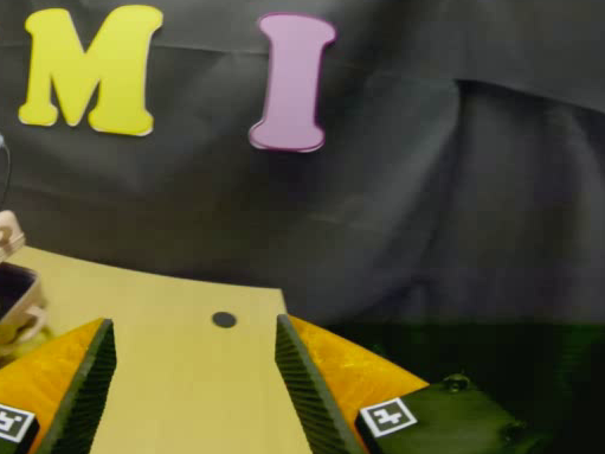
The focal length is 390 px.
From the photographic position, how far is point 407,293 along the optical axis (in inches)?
40.11

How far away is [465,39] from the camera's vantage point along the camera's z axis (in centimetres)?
79.5

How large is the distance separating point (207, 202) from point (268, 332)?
0.343 metres

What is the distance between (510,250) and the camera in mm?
852

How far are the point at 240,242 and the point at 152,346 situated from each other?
1.114 feet

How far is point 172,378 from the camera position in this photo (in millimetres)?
585

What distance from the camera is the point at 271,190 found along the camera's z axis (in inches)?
33.04

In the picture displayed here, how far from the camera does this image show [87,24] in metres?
0.637

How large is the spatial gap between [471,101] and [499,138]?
0.120m

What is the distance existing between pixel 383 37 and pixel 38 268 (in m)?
0.987

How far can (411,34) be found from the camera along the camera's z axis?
0.766 metres

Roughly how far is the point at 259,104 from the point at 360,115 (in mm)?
220

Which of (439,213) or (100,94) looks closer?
(100,94)

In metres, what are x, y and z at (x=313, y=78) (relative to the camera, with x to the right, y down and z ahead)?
(0.037, -0.344, 0.760)

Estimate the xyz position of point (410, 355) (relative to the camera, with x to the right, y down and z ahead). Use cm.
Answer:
(33.7, 41.5, 105.6)

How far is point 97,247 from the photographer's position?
0.825 m

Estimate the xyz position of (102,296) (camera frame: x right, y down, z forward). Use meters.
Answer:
(-0.413, 0.176, 0.735)

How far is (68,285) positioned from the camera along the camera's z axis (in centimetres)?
73.3

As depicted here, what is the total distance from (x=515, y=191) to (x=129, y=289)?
0.927 m
